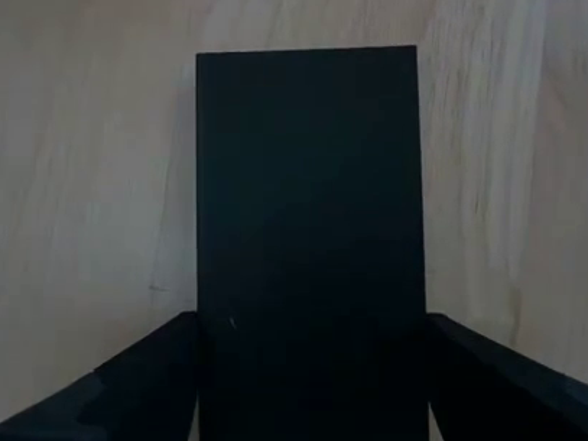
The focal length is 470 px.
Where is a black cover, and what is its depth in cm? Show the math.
Location: (312, 396)
Endpoints: (198, 283), (422, 280)
Apparent size = sqrt((422 - 198)^2 + (283 - 280)^2) = 224 px
Actual size ≈ 4.5 cm
Distance from the camera = focal length * actual size / apparent size = 470 * 4.5 / 224 = 9.4 cm
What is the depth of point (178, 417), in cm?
8.7
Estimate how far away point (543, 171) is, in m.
0.096
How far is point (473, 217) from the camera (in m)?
0.097
